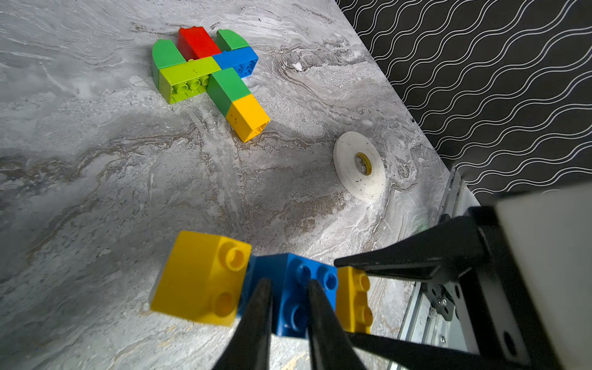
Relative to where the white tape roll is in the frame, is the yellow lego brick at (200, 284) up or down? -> down
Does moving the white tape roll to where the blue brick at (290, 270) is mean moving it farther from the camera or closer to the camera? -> closer
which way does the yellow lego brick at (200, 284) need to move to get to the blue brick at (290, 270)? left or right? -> right
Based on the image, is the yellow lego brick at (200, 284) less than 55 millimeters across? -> Yep
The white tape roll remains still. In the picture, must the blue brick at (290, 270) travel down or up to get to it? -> up
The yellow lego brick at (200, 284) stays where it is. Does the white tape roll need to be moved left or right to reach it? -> left
